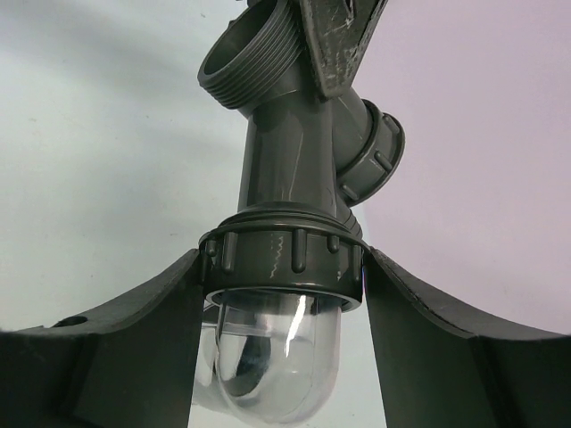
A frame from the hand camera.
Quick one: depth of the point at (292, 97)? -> Approximately 0.156 m.
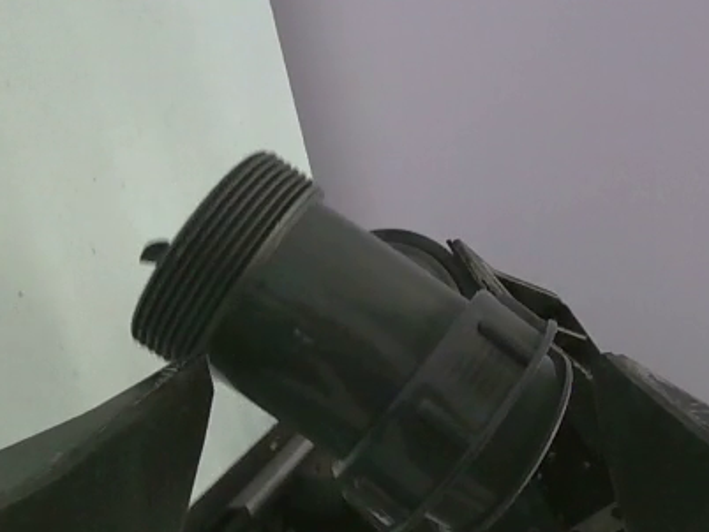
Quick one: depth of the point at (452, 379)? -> Approximately 0.152 m.
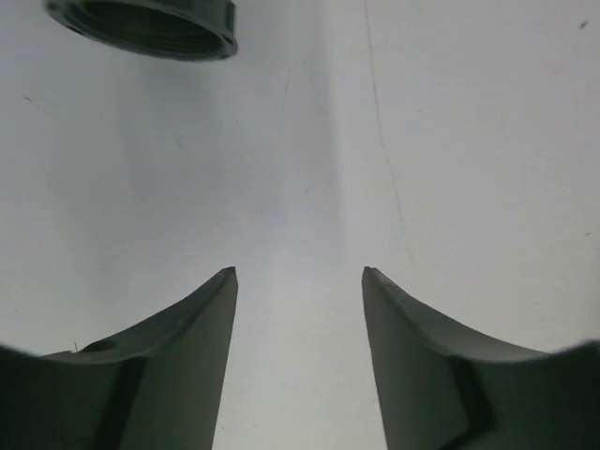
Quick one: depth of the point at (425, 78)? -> Approximately 0.186 m.
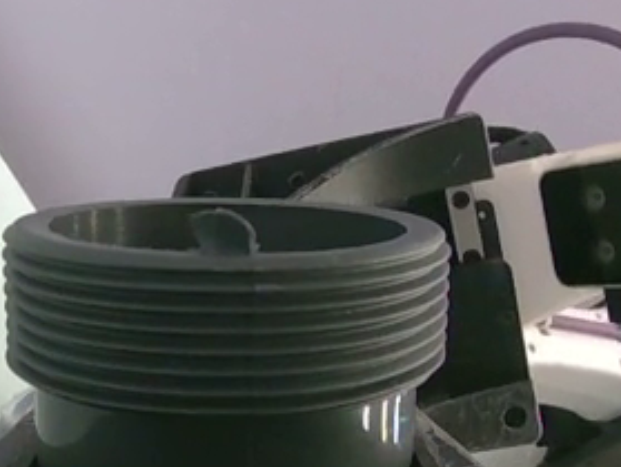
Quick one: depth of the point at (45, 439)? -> Approximately 0.103 m.
